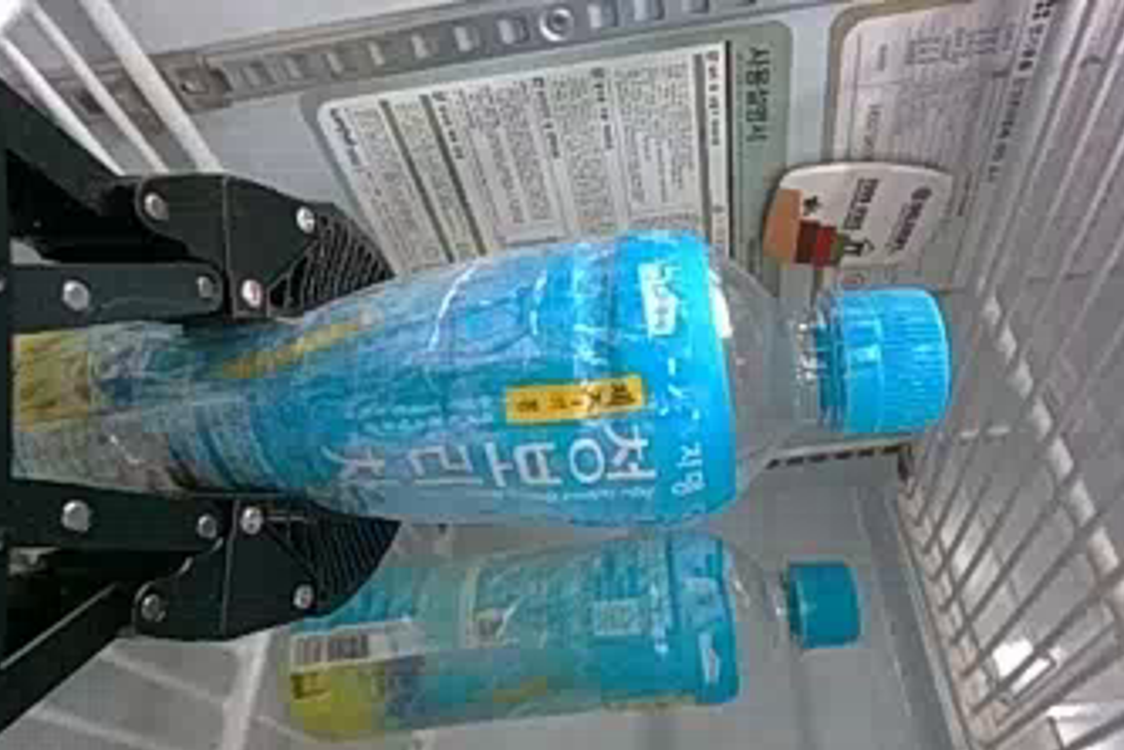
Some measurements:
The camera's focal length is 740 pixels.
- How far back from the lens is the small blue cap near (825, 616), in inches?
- 10.0 in, roughly.
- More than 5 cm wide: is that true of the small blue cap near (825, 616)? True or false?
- False.
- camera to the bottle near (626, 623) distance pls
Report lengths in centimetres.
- About 24.4 cm.
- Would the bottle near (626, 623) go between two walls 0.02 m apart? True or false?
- False.
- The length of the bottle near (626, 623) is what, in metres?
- I'd guess 0.198 m.
